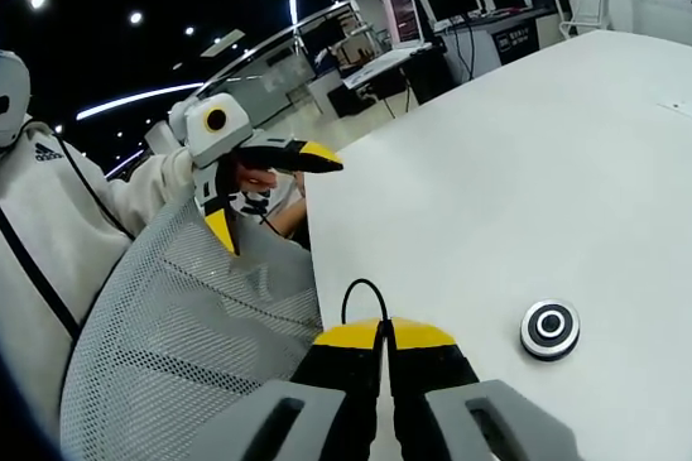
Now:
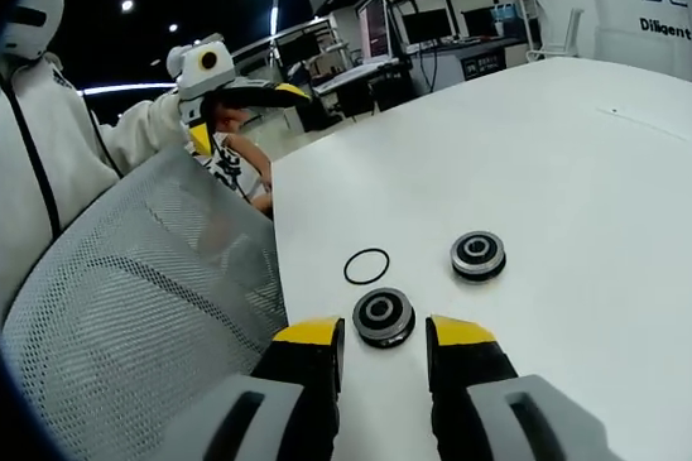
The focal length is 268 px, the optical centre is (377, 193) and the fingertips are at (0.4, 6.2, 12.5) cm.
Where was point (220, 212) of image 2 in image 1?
[248, 256]
